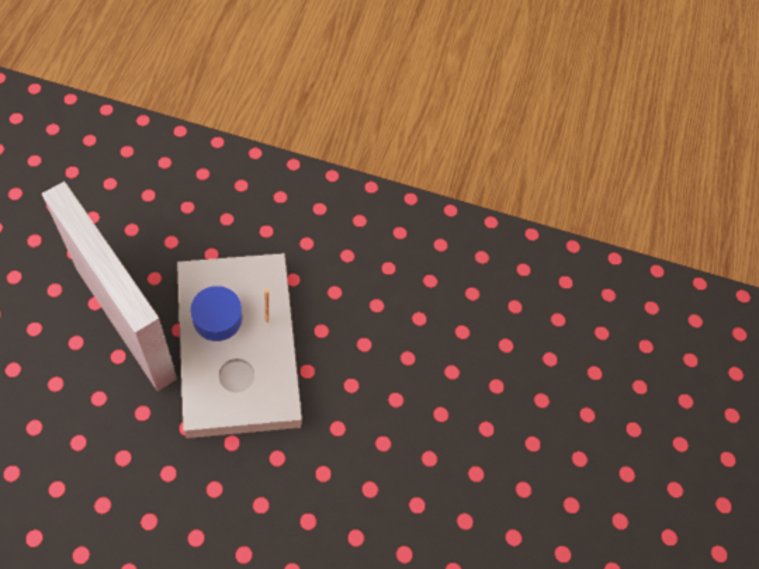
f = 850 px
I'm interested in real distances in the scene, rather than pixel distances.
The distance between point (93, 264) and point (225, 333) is 15 cm.
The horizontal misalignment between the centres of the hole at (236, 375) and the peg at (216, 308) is 6 cm.
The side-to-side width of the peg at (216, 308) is 5 cm.
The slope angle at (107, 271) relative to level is 1 degree.
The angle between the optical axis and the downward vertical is 26 degrees.
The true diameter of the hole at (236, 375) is 3 cm.
